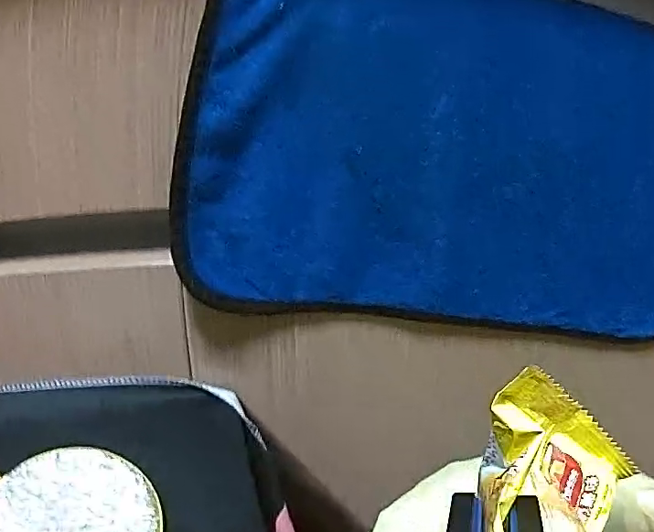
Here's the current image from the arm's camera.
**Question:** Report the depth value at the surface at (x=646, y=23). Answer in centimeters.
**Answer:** 26.3

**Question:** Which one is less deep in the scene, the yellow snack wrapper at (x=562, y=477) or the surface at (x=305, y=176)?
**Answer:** yellow snack wrapper at (x=562, y=477)

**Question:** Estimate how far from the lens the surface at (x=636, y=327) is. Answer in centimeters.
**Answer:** 36.1

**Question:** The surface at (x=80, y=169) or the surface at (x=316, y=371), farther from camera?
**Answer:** surface at (x=316, y=371)

